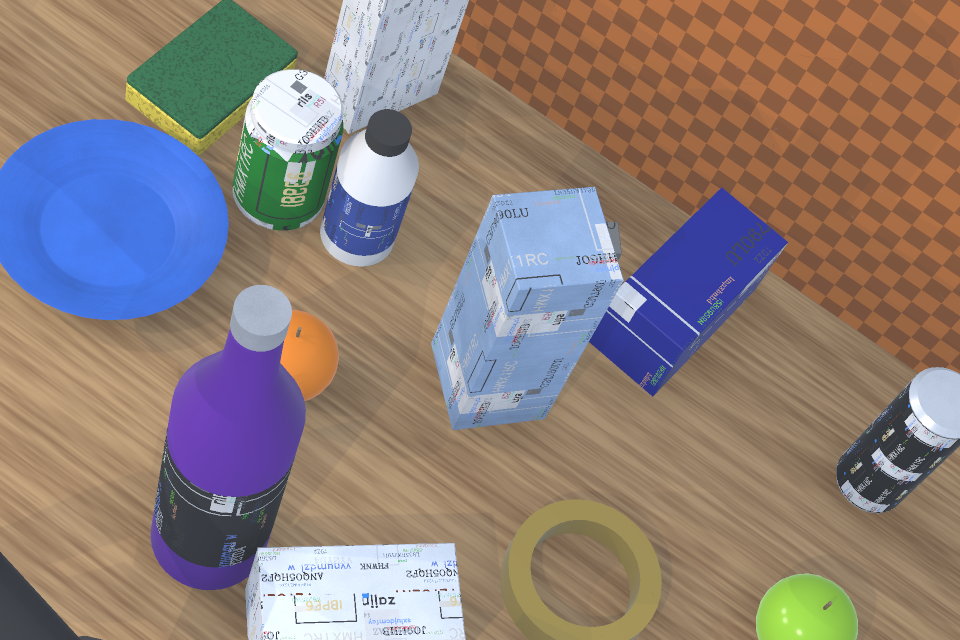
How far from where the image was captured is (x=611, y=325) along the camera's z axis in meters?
1.271

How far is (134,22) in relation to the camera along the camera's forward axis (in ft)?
4.444

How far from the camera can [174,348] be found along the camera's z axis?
1.227 m

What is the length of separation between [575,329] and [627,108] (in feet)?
2.410

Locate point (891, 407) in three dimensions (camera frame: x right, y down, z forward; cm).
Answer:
(28.1, 6.0, 121.3)

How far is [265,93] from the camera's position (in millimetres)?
1209

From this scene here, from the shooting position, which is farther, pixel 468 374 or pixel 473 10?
pixel 473 10

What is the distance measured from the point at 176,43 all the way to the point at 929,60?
0.671 meters

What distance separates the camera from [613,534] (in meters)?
1.209

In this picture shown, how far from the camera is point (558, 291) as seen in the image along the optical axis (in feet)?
3.578

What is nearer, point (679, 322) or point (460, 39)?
point (679, 322)

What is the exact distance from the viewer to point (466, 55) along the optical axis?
1926 mm

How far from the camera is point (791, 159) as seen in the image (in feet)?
5.750

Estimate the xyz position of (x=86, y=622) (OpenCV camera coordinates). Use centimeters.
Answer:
(-24.8, 19.0, 111.9)

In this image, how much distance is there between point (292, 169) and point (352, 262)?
100 mm

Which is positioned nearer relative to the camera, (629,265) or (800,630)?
(800,630)

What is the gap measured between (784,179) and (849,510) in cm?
56.9
